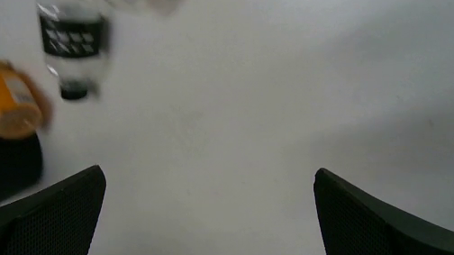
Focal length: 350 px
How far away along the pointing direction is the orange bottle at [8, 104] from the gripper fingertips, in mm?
244
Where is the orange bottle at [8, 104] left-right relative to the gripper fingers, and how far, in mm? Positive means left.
+282
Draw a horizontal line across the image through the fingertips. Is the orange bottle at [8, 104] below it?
no
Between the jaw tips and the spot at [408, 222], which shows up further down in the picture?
the spot at [408, 222]
